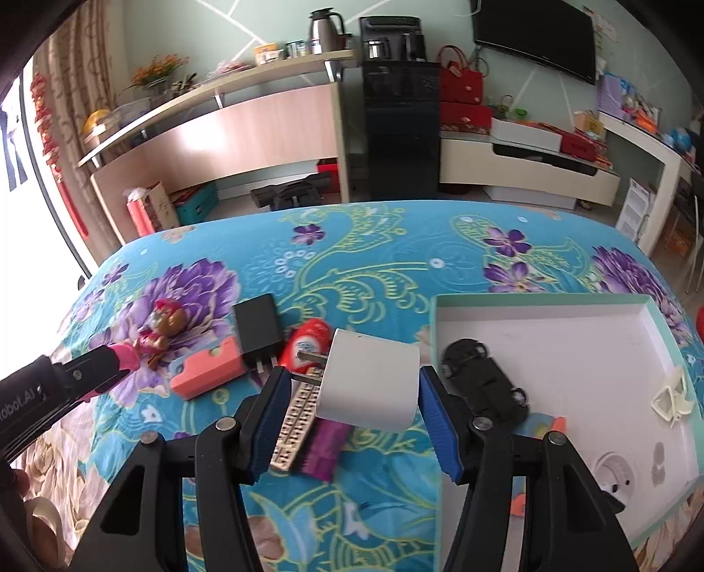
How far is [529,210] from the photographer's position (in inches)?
12.91

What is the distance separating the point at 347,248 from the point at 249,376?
17.2 centimetres

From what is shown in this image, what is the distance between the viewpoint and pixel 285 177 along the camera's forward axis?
1.465 metres

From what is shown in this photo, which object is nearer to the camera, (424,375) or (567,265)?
(424,375)

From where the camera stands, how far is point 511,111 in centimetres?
107.0

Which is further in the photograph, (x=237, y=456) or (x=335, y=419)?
(x=335, y=419)

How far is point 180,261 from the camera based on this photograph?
1.086ft

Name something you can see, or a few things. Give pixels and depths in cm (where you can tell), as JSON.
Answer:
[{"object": "white wall charger", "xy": [368, 381], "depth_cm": 11.0}, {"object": "shallow white tray", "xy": [651, 308]}, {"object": "toy car", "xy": [484, 383], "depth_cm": 15.2}]

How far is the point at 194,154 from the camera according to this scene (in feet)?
3.787

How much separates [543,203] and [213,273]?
1.662 m

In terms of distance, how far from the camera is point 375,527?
0.390 feet

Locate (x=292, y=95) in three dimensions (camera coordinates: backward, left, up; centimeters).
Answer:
(-97.5, 27.3, 97.9)

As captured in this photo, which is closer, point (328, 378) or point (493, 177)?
point (328, 378)

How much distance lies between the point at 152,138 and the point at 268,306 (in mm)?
1657

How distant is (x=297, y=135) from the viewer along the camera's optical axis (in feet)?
3.725

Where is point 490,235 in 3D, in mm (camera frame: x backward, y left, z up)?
(-294, -173, 83)

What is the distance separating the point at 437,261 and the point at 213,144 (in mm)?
1438

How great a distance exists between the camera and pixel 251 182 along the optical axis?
148.9 cm
